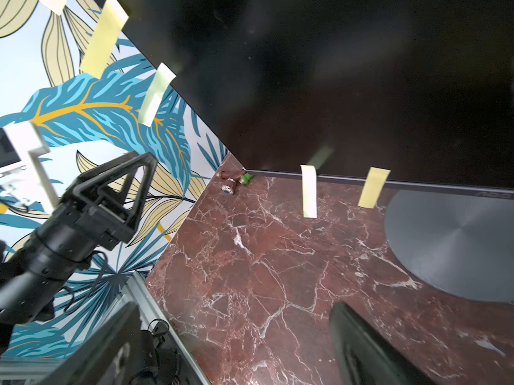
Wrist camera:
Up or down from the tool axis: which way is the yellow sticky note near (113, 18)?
Go up.
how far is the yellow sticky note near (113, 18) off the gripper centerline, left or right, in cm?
Approximately 11.5 centimeters to the left.
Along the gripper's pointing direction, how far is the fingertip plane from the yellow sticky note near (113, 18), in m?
0.185 meters from the fingertips.
